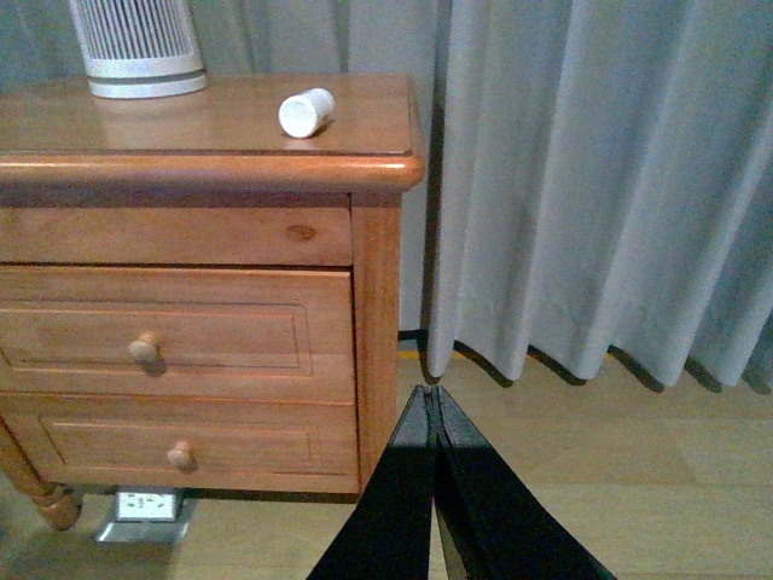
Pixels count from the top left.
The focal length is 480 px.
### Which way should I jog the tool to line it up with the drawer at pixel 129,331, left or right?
Left, judging by the image.

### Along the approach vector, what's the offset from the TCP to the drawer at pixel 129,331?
The drawer at pixel 129,331: 28 cm.

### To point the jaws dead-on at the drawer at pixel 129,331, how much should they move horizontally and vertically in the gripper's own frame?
The gripper should go 24 cm left and 18 cm down.

